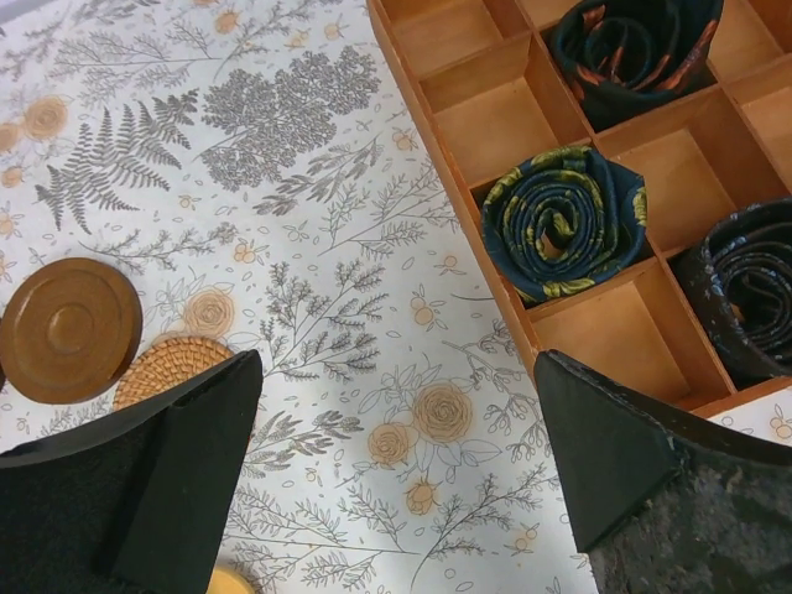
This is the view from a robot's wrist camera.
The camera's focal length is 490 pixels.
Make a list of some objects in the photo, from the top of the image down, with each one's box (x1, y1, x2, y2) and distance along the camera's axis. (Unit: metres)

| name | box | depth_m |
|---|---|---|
| wooden compartment box | [369, 0, 792, 416] | 0.349 |
| rolled necktie | [551, 0, 723, 130] | 0.308 |
| rolled necktie | [483, 146, 646, 304] | 0.294 |
| rolled necktie | [673, 197, 792, 380] | 0.281 |
| brown wooden disc | [0, 257, 142, 405] | 0.356 |
| yellow round object | [415, 307, 434, 325] | 0.333 |
| woven wicker coaster | [113, 337, 233, 411] | 0.345 |

